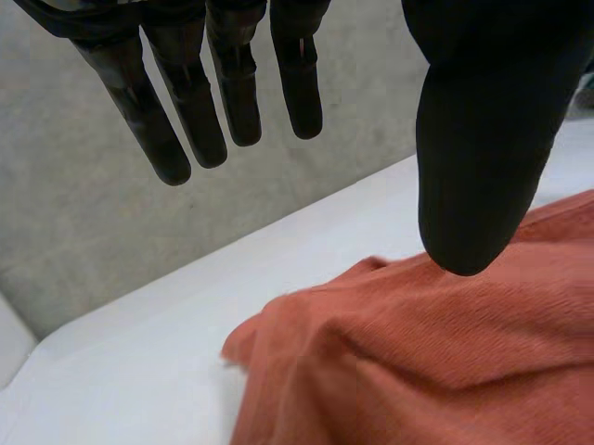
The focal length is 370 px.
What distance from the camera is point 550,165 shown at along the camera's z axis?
1.606 feet

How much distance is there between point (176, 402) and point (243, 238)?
16.51 inches

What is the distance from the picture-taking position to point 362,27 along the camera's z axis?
2.385 feet

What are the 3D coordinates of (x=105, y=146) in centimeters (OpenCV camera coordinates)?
(-33.9, -14.1, 63.8)

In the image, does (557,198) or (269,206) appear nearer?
(557,198)

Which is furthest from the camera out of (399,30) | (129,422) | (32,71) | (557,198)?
(399,30)

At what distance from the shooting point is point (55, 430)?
372 mm

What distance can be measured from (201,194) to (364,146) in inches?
14.00

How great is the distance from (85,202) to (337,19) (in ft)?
1.924

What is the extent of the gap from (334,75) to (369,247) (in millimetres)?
418

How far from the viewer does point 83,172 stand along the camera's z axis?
2.089ft

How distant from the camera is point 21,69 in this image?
0.578 m

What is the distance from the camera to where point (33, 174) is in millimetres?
615

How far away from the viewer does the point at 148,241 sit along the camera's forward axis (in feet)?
2.282

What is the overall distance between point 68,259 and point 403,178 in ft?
2.091

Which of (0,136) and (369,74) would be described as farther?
(369,74)

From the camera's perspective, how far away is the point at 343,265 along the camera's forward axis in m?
0.458

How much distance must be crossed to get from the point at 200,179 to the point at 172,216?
0.089 meters

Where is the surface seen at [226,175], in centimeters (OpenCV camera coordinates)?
(-13.9, -9.8, 71.3)

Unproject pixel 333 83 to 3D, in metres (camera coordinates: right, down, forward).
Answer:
(0.072, -0.287, 0.736)

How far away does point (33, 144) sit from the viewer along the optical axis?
60.6cm

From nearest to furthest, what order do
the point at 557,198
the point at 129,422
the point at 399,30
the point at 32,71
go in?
the point at 129,422 → the point at 557,198 → the point at 32,71 → the point at 399,30
